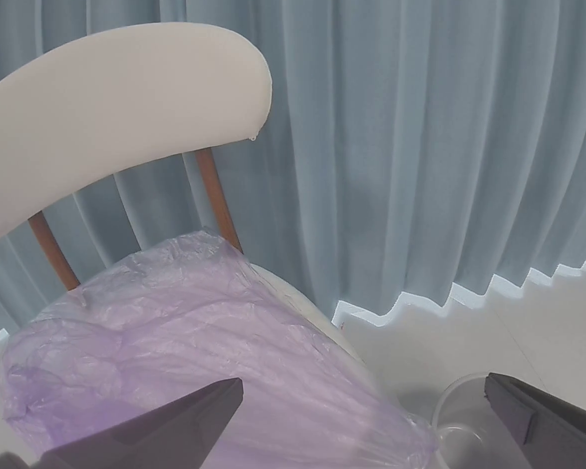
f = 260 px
Q1. Find the depth of the point at (552,296). Roughly is fine. Don't use digits.
A1. twenty-seven inches

Q2. depth of the point at (376,218)
Roughly is fine. Don't use digits.
A2. twenty-three inches

Q3. Quick check: how far is the point at (376,218) from the point at (415,133)? Roughly is fine. Don't use digits.
A3. nine inches

Q4. The point at (453,62) and the point at (524,329): how much farther off is the second one? Roughly is fine. Don't use digits.
A4. eight inches

Q5. Please report the distance between the lens and the point at (415,133). Roughly is fine. Don't use digits.
A5. twenty-one inches

Q6. Tell me if the point at (156,173) is beyond 10 inches from the camera. Return a boolean.
A6. true

Q7. In this picture, how far from the camera is the point at (477,193)? Roughly is fine. Don't use digits.
A7. twenty-four inches

Q8. How long would a straight line from the point at (156,173) to the point at (477,193) be? Roughly is fine. Don't use digits.
A8. thirty-two inches

